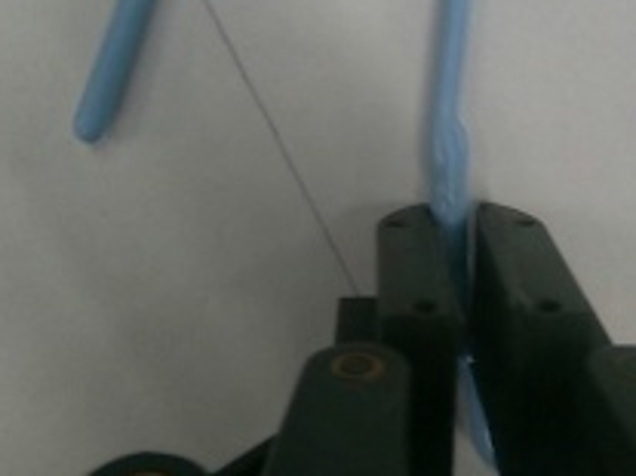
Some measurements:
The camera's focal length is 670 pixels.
Work out how far pixel (x=308, y=397) is from pixel (x=192, y=400). Answer in millimeters. Digits only. Answer: 59
Going by depth from the camera, is pixel (x=102, y=84) the nearer one relative to pixel (x=576, y=336)? (yes/no) Answer: No
what depth is pixel (x=164, y=440) at
Answer in millimeters. Digits only. Answer: 118
Say which is nearer to the lens: pixel (x=308, y=397) or pixel (x=198, y=360). Answer: pixel (x=308, y=397)
Camera-to-pixel (x=192, y=400) range? Answer in millimeters. Digits only. Answer: 116
What's the camera depth reading for pixel (x=591, y=241)? Answer in millimeters. Digits only. Answer: 105
Now find how far pixel (x=198, y=360) is from pixel (x=591, y=241). Answer in millimeters. Digits only. Answer: 68
What's the length of the vector from pixel (x=576, y=336) to pixel (x=102, y=84)? Answer in millimeters. Digits only. Answer: 79
